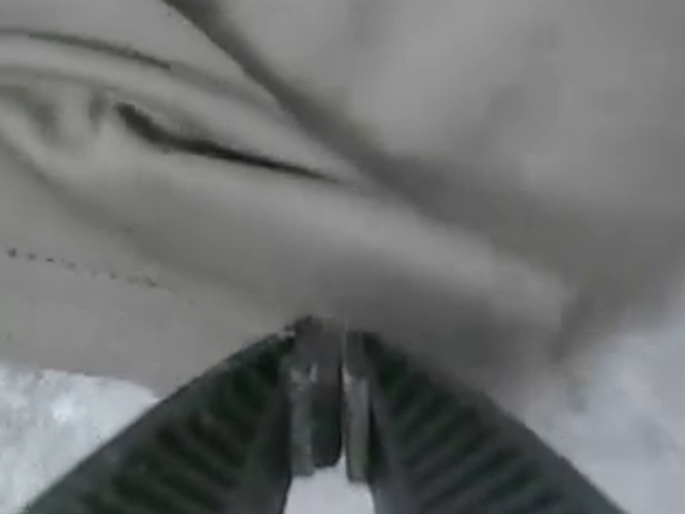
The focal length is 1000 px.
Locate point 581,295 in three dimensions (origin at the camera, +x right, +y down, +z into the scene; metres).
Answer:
(0.041, 0.007, 0.175)

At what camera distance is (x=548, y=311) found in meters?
0.170

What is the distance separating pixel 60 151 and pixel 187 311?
0.105 ft

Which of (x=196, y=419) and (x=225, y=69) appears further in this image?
(x=225, y=69)

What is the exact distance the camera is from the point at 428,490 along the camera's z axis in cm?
10.0

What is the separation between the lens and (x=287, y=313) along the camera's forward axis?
164 mm

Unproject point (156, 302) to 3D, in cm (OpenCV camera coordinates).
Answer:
(-2.9, 0.7, 15.9)

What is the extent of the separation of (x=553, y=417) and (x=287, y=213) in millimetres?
73

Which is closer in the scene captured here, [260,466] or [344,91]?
[260,466]

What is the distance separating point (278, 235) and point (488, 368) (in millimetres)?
45

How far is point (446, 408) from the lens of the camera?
0.113 meters

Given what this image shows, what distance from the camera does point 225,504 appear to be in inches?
3.90

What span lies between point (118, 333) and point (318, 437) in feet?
0.155

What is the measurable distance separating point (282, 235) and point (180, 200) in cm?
1.6

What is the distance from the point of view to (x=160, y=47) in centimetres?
14.8

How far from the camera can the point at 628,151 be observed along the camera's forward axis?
169 mm

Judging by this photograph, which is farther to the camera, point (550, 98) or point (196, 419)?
point (550, 98)

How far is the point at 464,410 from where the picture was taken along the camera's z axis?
0.112 meters

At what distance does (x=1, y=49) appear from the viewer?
14.2 cm

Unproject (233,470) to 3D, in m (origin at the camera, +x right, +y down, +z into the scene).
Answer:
(-0.011, 0.021, 0.104)

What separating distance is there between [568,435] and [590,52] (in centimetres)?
7.6
